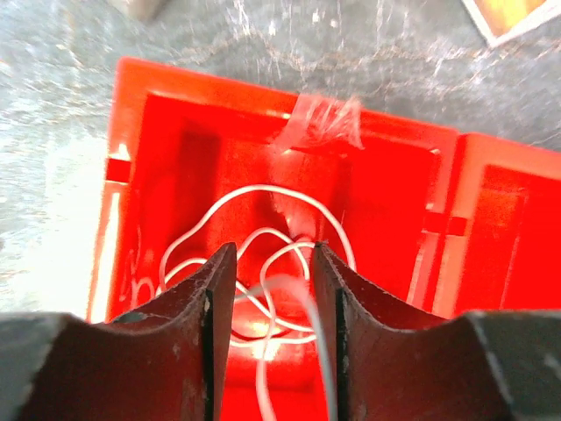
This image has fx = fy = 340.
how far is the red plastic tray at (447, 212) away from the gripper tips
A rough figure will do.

0.07 m

